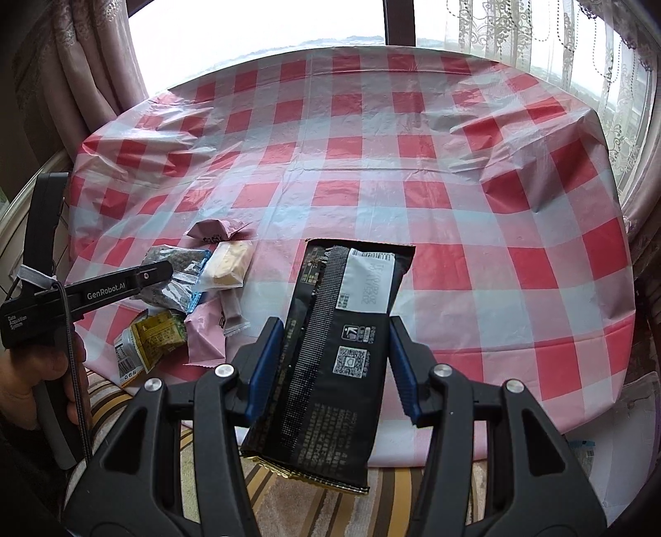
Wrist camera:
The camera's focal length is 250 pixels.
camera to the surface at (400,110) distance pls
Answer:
37.9 cm
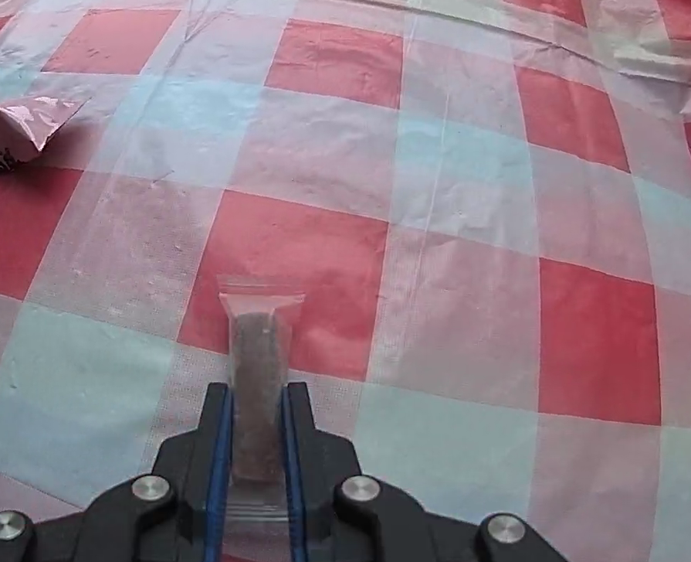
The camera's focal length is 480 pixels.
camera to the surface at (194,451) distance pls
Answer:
9.1 cm
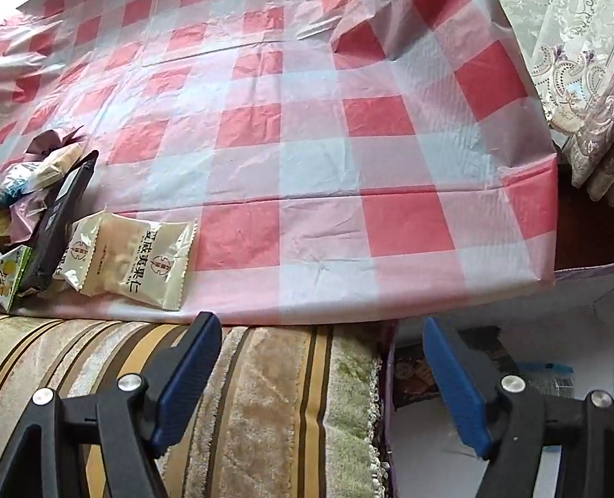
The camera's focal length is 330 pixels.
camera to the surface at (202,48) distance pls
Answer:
35.8 cm
